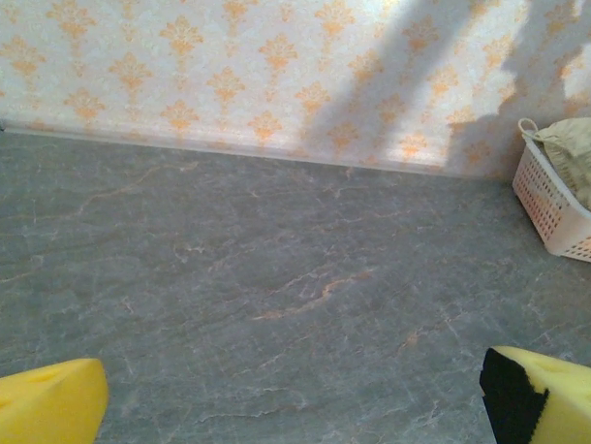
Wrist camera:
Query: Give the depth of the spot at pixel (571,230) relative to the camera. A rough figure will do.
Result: 0.57 meters
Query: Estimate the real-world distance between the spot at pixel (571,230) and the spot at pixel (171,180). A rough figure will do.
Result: 0.60 meters
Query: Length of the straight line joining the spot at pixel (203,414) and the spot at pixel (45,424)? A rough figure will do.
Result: 0.30 meters
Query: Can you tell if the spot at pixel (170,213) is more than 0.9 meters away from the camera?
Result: no
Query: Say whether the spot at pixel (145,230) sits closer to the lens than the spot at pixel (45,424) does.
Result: no
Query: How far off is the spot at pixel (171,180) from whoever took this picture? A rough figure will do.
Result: 0.55 meters
